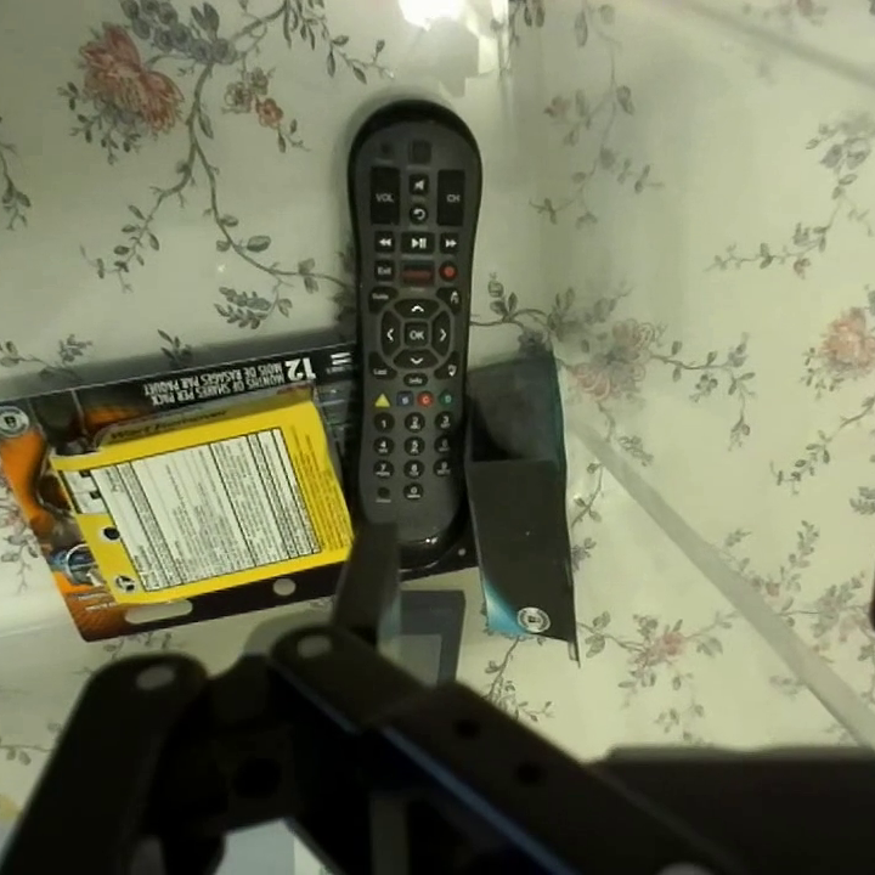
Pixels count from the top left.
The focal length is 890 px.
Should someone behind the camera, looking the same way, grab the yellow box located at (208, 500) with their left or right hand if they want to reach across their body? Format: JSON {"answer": "right"}
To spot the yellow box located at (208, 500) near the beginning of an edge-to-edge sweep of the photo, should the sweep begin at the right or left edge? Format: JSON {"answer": "left"}
